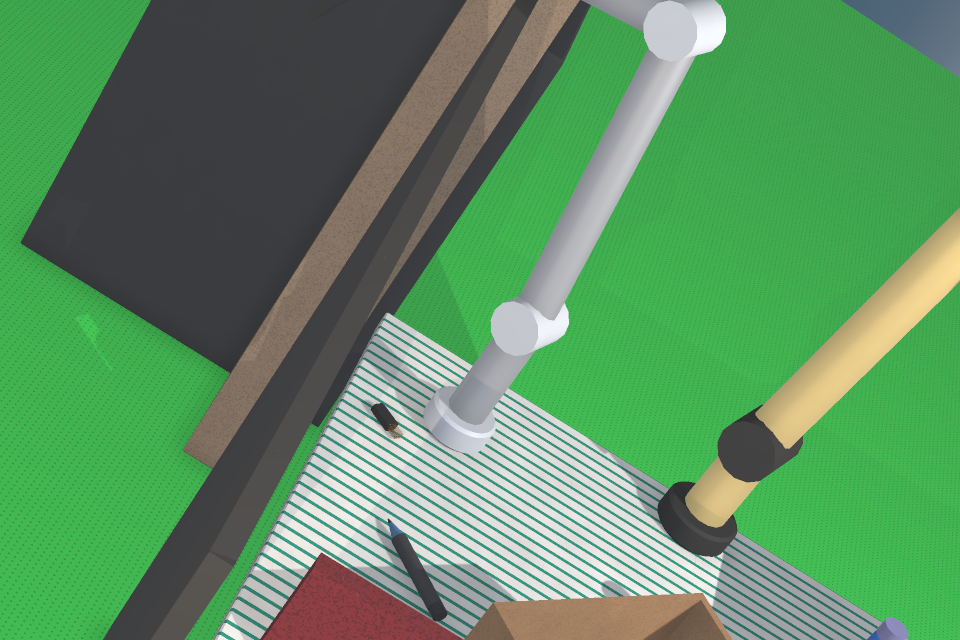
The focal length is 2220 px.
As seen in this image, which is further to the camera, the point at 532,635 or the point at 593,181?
the point at 593,181

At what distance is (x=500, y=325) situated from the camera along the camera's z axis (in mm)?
2553

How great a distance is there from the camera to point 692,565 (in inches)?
106.97

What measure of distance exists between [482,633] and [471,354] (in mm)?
1964

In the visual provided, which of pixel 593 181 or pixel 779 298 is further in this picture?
pixel 779 298

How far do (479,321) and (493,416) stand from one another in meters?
1.57

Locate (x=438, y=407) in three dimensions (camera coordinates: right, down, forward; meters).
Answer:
(-0.049, 0.104, 2.625)

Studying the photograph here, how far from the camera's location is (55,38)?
419.6 cm

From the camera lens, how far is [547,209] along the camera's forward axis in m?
4.70

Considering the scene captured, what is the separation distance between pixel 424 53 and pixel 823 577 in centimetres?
142.9

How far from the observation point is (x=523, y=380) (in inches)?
163.86

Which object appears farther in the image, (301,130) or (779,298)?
(779,298)

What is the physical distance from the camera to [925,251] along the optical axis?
2.50 m

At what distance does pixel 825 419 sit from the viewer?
465.4 cm

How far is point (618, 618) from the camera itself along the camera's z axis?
2307mm

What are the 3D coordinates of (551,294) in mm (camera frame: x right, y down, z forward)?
(81, -29, 2525)

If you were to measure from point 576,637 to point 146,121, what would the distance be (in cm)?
151.2
